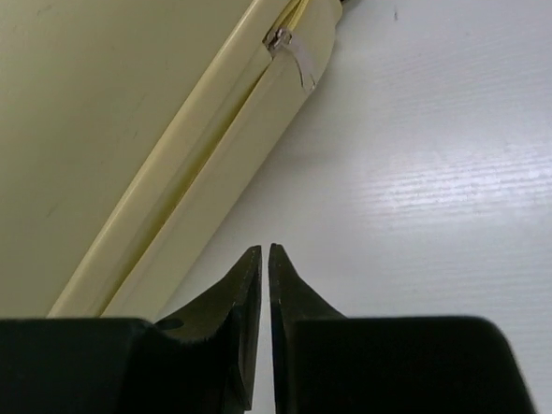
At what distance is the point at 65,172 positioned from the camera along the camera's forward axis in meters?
0.16

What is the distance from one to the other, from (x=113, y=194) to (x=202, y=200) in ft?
0.20

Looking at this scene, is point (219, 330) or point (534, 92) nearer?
point (219, 330)

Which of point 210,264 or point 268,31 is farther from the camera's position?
point 210,264

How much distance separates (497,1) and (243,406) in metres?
0.32

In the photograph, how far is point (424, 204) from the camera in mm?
254

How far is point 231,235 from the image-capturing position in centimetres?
30.0

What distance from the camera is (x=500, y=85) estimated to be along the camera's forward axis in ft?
0.83

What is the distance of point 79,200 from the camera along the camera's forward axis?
162 millimetres

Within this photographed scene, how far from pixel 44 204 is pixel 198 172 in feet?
0.24

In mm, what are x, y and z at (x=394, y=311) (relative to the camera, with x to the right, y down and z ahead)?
(80, 70, 247)

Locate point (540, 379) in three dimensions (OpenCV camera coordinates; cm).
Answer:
(15.4, 10.1, 21.3)

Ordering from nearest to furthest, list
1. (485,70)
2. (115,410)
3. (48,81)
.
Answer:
(115,410)
(48,81)
(485,70)

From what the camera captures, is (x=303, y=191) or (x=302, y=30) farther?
(x=303, y=191)

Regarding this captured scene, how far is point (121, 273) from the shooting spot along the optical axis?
191 mm

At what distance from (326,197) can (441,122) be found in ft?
0.32

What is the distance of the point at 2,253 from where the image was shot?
15.6cm

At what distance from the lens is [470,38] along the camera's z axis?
26.7 cm

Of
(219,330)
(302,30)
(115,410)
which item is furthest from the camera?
(302,30)

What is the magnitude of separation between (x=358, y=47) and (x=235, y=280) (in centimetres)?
25.6

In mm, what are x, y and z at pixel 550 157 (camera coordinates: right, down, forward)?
(177, -32, 234)

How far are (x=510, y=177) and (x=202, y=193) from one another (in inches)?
7.82

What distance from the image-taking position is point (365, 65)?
29.1 centimetres
